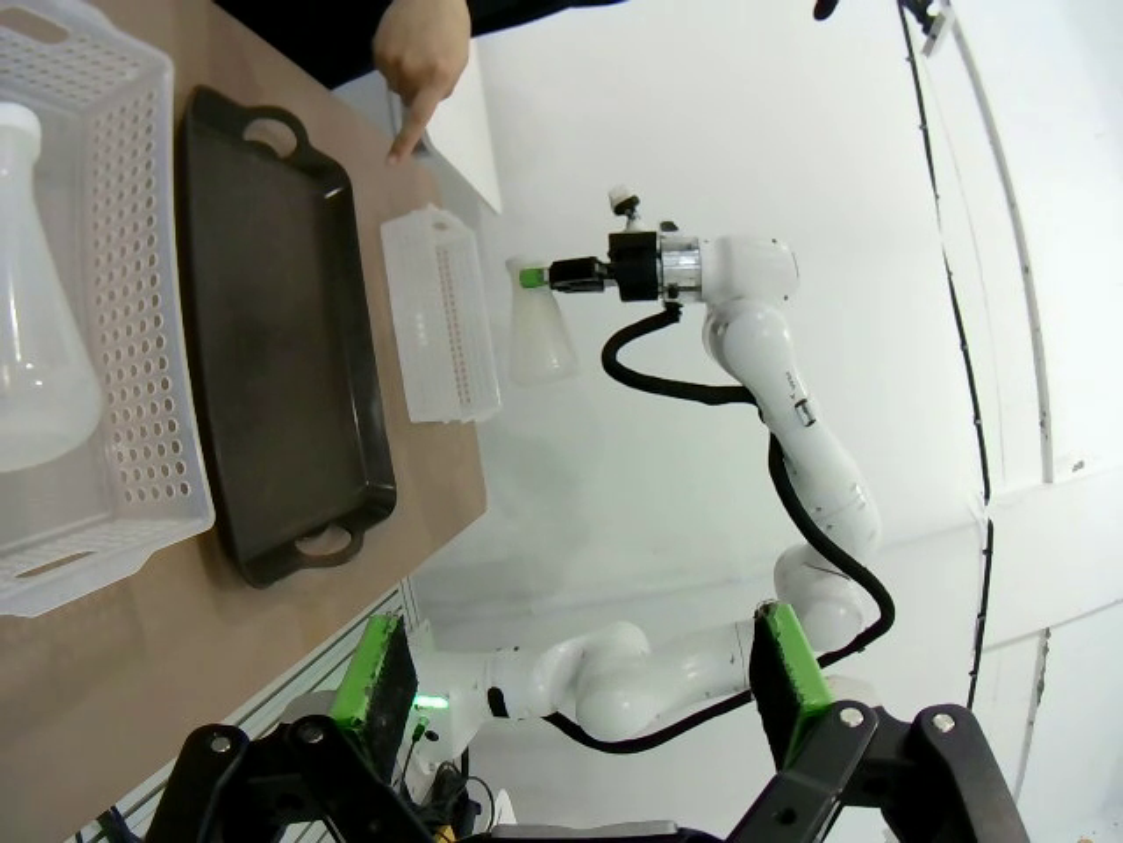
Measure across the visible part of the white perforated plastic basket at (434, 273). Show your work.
Real size ≈ 27.4 cm
Opposite edges: (425, 210), (455, 421)
Size in pixels = sqrt((455 - 425)^2 + (421 - 210)^2) = 213 px
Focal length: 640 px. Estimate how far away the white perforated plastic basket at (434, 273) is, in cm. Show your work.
Depth = focal length * real size / size in pixels = 640 * 27.4 / 213 = 82.3 cm
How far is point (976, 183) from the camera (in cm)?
149.7
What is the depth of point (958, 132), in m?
1.48
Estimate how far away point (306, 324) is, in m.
0.57
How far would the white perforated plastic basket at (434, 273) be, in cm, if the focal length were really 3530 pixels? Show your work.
Depth = focal length * real size / size in pixels = 3530 * 27.4 / 213 = 454.1 cm
